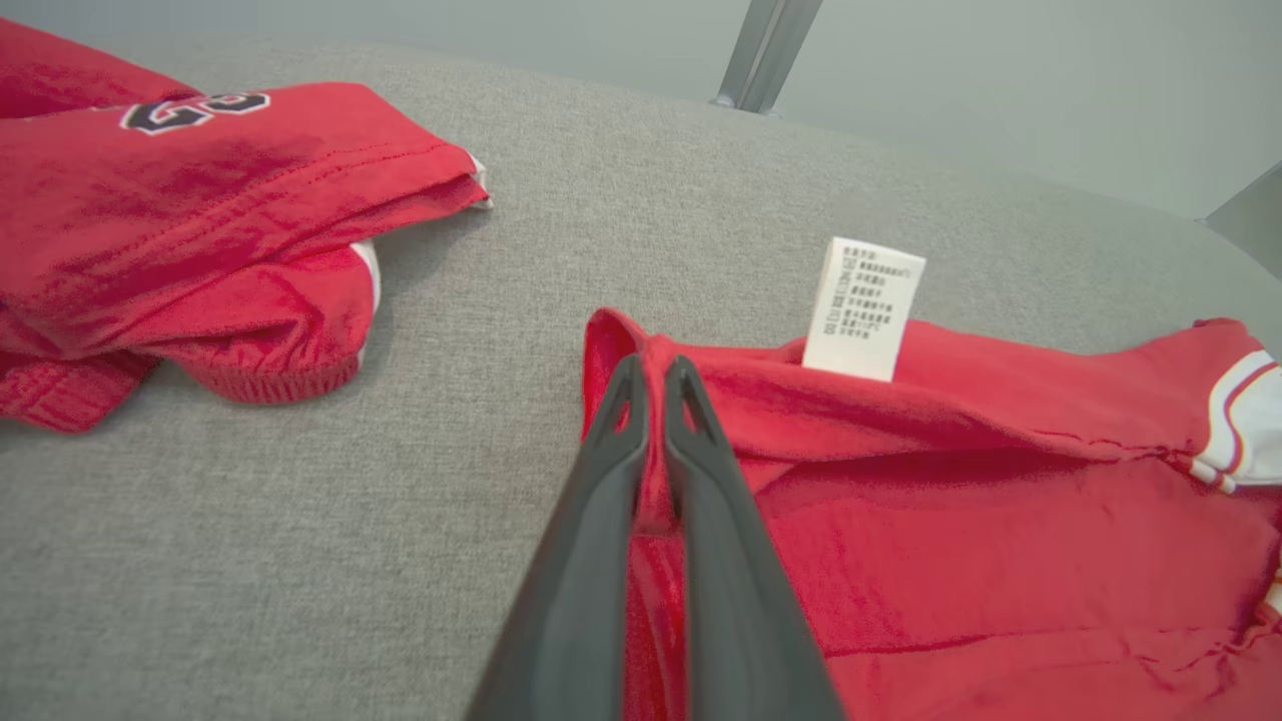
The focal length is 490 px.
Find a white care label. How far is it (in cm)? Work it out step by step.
Pixel: (869, 278)
Edge pixels: (847, 374), (879, 247)
Size in pixels = sqrt((879 - 847)^2 + (374 - 247)^2) = 131 px
Actual size: about 3.2 cm
Distance = focal length * actual size / size in pixels = 490 * 3.2 / 131 = 12.0 cm
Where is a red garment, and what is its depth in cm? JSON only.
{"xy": [1030, 564], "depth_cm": 17.2}
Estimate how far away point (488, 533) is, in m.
0.140
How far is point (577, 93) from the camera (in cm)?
30.9
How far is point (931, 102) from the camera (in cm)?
65.2
